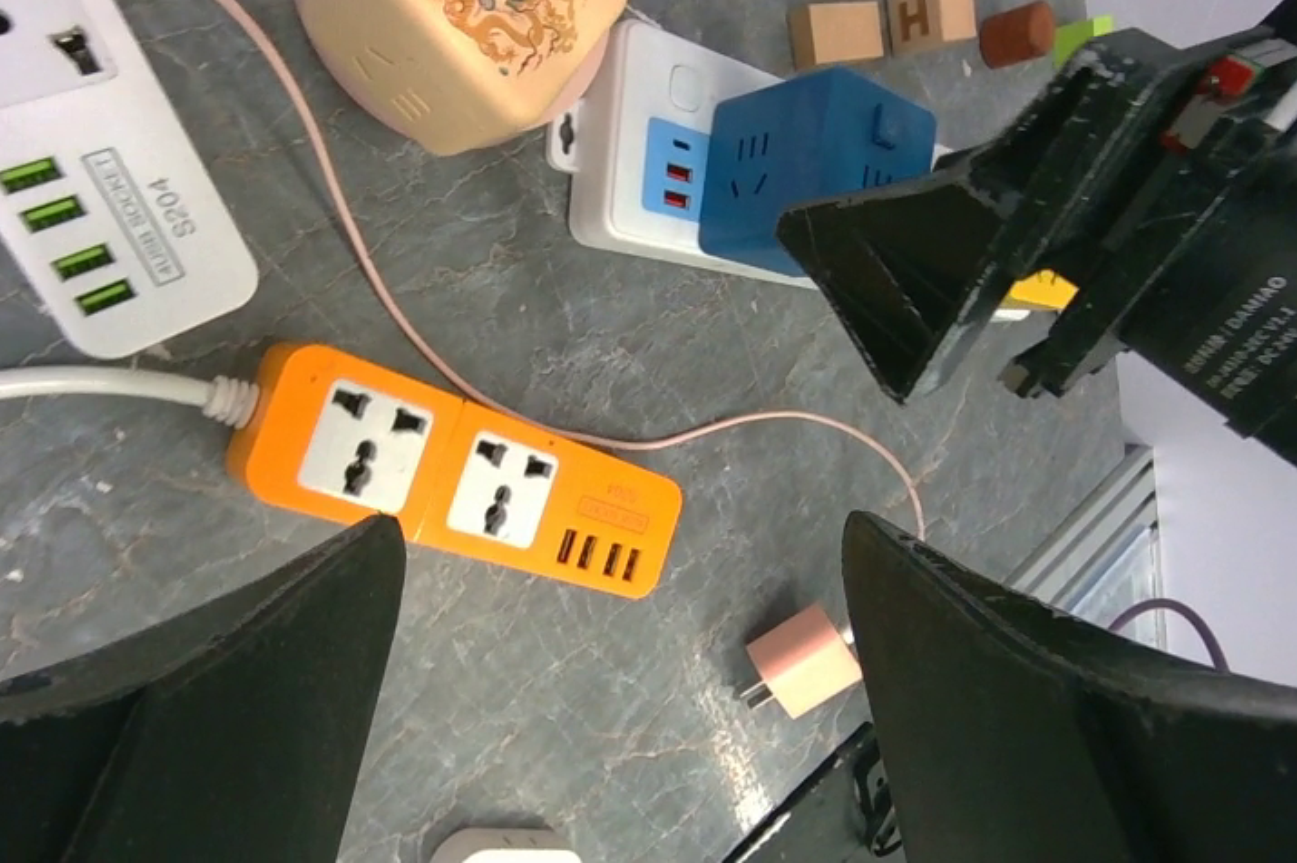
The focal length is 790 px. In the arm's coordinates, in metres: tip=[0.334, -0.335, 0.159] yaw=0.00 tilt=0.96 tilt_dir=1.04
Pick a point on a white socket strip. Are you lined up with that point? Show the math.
White socket strip: at (20, 69)
Where the gripper would land if it went straight down: (401, 460)
Offset right in the image ~ -0.089 m
Offset up in the image ~ 0.099 m
Image right, in the arm's axes = (cos(yaw), sin(yaw)) = (cos(0.00), sin(0.00)) = (1.000, 0.000)
Image up, in the arm's axes = (-sin(yaw), cos(yaw)) = (0.000, 1.000)
Move = offset right * image right + offset up * image up = -0.089 * (1.000, 0.000) + 0.099 * (0.000, 1.000) = (-0.089, 0.099) m
New position = tip + move = (0.334, -0.335) + (-0.089, 0.099) = (0.245, -0.236) m
Distance to move = sqrt((-0.089)**2 + 0.099**2) = 0.133 m
Lined up (within 0.02 m)? 0.133 >= 0.02, so no
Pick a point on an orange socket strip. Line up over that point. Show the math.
Orange socket strip: at (363, 445)
Where the gripper would land if it went straight down: (401, 460)
Offset right in the image ~ -0.011 m
Offset up in the image ~ 0.005 m
Image right, in the arm's axes = (cos(yaw), sin(yaw)) = (cos(0.00), sin(0.00)) = (1.000, 0.000)
Image up, in the arm's axes = (-sin(yaw), cos(yaw)) = (0.000, 1.000)
Move = offset right * image right + offset up * image up = -0.011 * (1.000, 0.000) + 0.005 * (0.000, 1.000) = (-0.011, 0.005) m
New position = tip + move = (0.334, -0.335) + (-0.011, 0.005) = (0.323, -0.330) m
Distance to move = sqrt((-0.011)**2 + 0.005**2) = 0.012 m
Lined up already (within 0.02 m)? 0.012 < 0.02, so yes
